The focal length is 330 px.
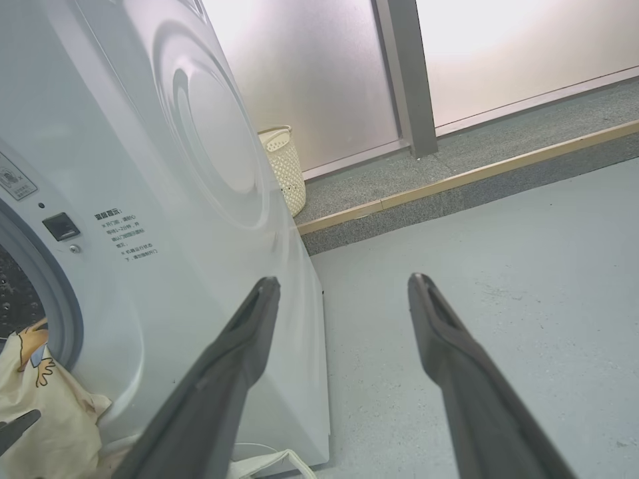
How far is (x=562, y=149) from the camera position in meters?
0.899

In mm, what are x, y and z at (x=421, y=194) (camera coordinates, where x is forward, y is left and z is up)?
(977, -307, 135)

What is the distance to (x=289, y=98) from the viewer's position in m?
1.204

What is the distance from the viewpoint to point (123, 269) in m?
0.303

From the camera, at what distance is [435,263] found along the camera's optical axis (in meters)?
0.842

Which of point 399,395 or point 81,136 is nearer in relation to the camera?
point 81,136

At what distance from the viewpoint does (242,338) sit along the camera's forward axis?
8.7cm

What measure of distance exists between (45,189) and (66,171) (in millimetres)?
43

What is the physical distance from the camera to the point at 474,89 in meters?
1.171

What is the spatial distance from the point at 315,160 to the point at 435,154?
462 mm

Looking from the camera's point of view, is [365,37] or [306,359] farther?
[365,37]

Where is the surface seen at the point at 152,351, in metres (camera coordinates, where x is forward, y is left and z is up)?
(0.357, 0.175, -0.118)

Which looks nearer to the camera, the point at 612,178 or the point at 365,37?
the point at 612,178

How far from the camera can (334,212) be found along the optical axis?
40.59 inches

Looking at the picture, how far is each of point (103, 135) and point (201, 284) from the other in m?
0.143

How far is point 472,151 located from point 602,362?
74.6cm

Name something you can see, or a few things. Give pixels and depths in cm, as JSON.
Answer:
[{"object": "perforated cream bin", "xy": [285, 166], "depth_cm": 98.9}, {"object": "raised kerb", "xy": [518, 160], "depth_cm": 92.3}]

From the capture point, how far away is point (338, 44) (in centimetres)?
112.4
